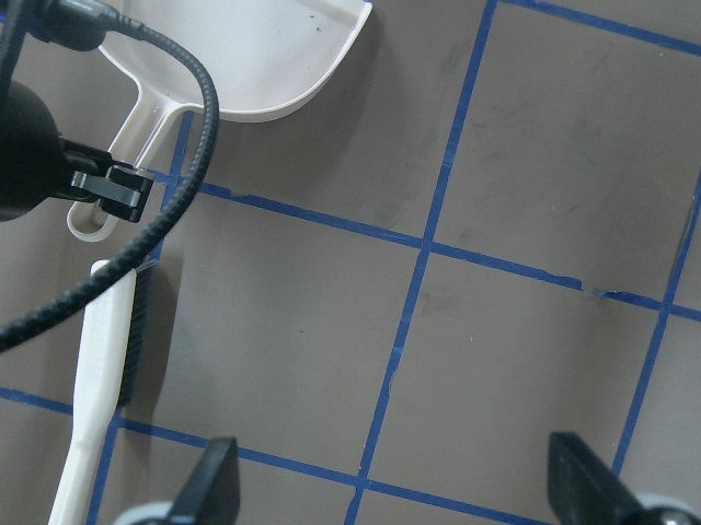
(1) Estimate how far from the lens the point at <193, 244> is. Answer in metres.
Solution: 0.482 m
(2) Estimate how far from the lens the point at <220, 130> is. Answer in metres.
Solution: 0.476 m
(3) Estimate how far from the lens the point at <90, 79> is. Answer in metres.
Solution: 0.472 m
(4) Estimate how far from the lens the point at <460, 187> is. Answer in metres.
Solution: 0.481 m
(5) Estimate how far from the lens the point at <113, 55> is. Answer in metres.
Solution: 0.424 m
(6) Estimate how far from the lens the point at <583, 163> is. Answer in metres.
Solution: 0.481 m
